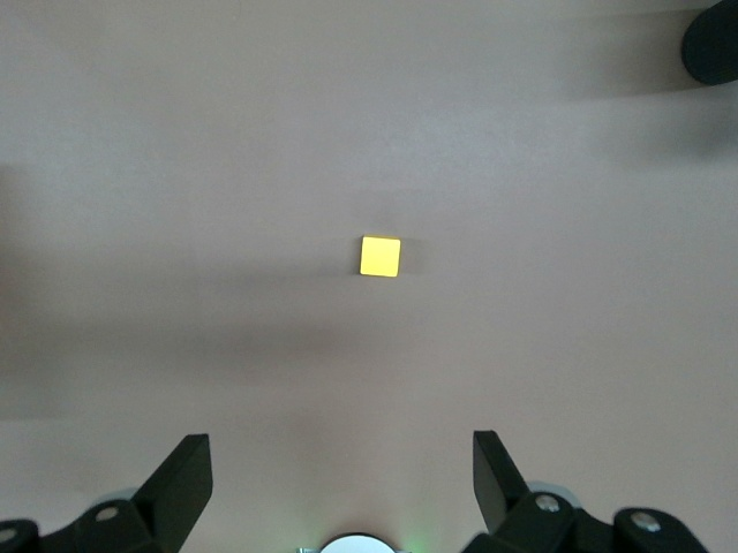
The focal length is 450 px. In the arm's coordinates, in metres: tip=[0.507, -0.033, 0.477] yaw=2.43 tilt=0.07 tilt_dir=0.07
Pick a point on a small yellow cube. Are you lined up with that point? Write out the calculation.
Small yellow cube: at (381, 250)
Going straight down, the gripper lands at: (376, 270)
Error right in the image: about 0.007 m
Error up in the image: about 0.026 m
Image right, in the arm's axes = (cos(yaw), sin(yaw)) = (cos(2.43), sin(2.43)) = (-0.757, 0.653)
Image up, in the arm's axes = (-sin(yaw), cos(yaw)) = (-0.653, -0.757)
Move = error right * image right + error up * image up = 0.007 * (-0.757, 0.653) + 0.026 * (-0.653, -0.757) = (-0.022, -0.015) m
Target = tip + move = (0.507, -0.033) + (-0.022, -0.015) = (0.485, -0.048) m
Length of the move = sqrt((-0.022)^2 + (-0.015)^2) = 0.027 m
Lined up (within 0.02 m)? 0.027 >= 0.02, so no
